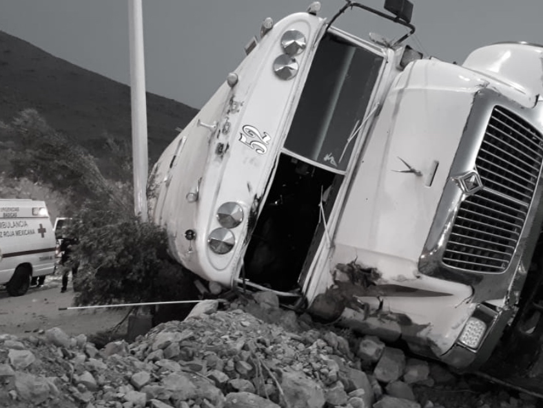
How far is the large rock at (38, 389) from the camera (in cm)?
263.5
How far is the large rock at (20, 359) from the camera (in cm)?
280.1
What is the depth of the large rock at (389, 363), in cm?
414.8
